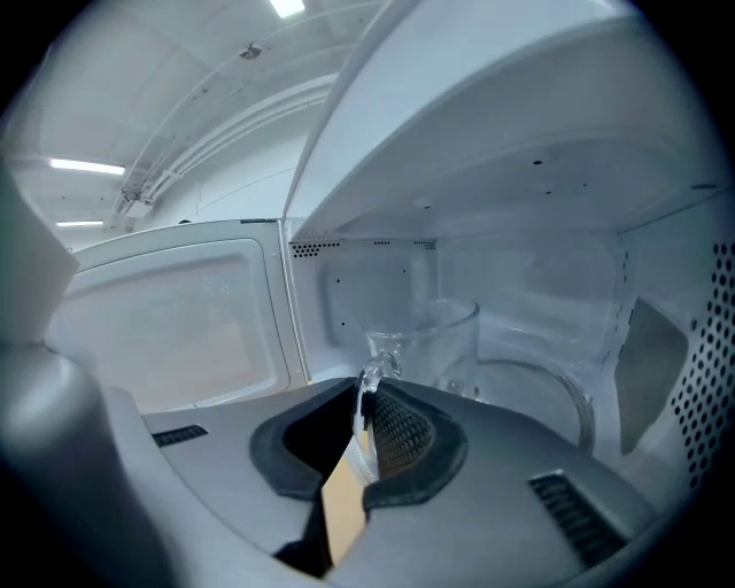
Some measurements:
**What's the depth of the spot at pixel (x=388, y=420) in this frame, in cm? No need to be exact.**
Around 8 centimetres.

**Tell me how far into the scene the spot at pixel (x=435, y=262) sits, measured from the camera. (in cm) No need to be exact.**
Around 32 centimetres.

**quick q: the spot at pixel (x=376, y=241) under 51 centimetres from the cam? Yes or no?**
Yes.

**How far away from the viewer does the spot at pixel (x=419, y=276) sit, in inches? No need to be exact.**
Around 13 inches.

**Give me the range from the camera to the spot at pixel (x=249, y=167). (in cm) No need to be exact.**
Around 176 centimetres.

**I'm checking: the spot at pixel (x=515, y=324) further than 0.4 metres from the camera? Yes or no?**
No.

